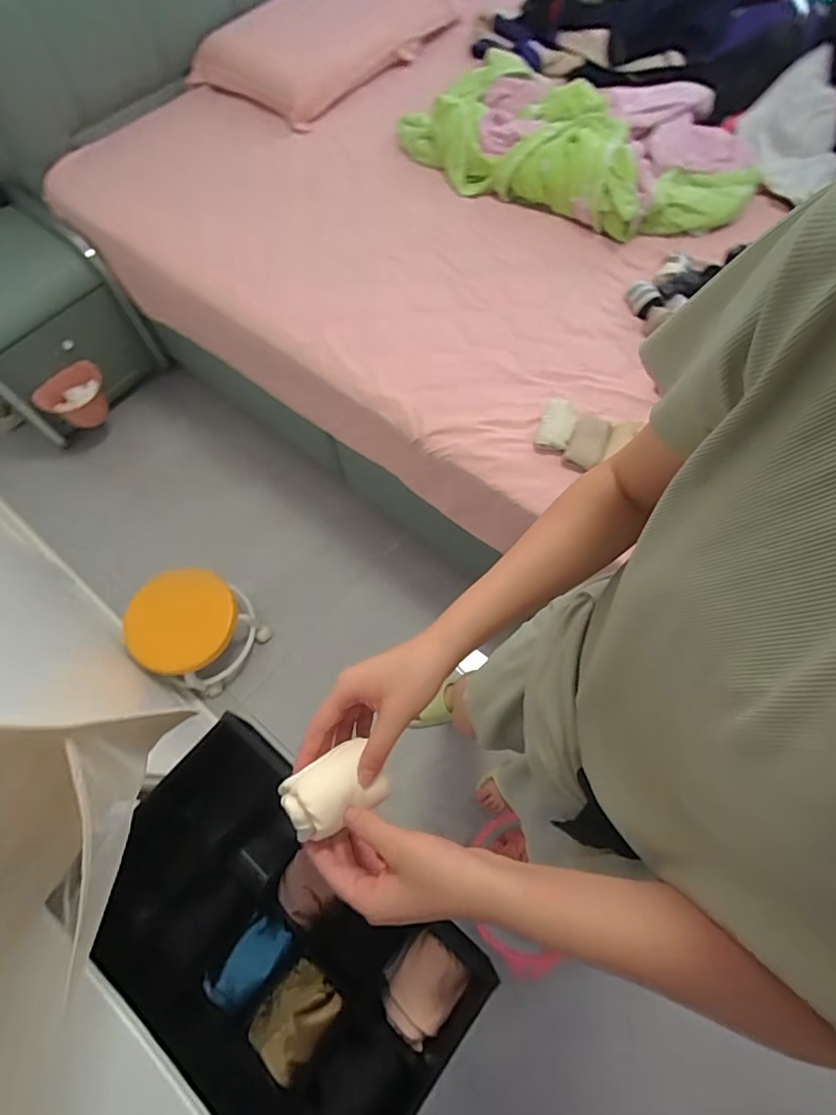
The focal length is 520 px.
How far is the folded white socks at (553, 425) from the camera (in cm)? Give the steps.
Edge pixels: (565, 400), (547, 451)
Real size: about 10.1 cm
Size in the image = sqrt((565 - 547)^2 + (451 - 400)^2) = 54 px
Distance from the camera = focal length * real size / size in the image = 520 * 10.1 / 54 = 97.3 cm
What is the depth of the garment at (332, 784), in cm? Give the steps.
Edge pixels: (296, 836), (386, 778)
Real size: about 7.8 cm
Size in the image = sqrt((386 - 296)^2 + (836 - 778)^2) = 107 px
Distance from the camera = focal length * real size / size in the image = 520 * 7.8 / 107 = 37.9 cm
